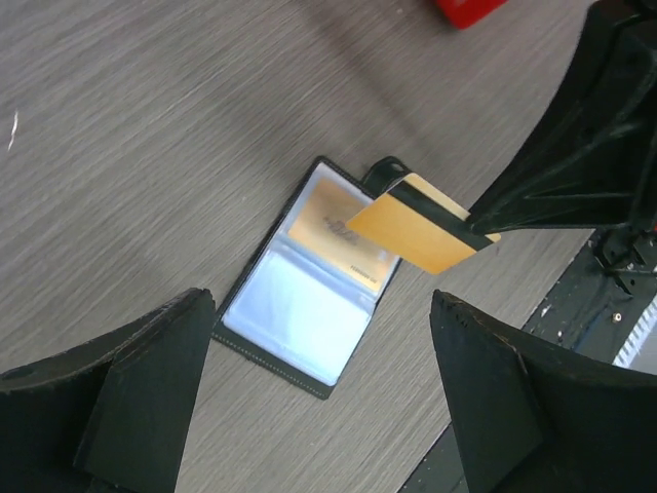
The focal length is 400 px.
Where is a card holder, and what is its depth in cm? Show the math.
Position in the image: (295, 313)
Edges: (264, 366), (370, 193)
Size in the image = sqrt((370 - 264)^2 + (366 - 193)^2) = 203 px
True size ≈ 15.3 cm
Distance = focal length * true size / size in the image = 400 * 15.3 / 203 = 30.1 cm
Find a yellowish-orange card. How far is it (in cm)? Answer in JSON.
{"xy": [414, 220], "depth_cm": 23.4}
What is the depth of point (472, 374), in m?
0.106
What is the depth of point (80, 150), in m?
0.258
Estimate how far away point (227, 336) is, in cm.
27.7
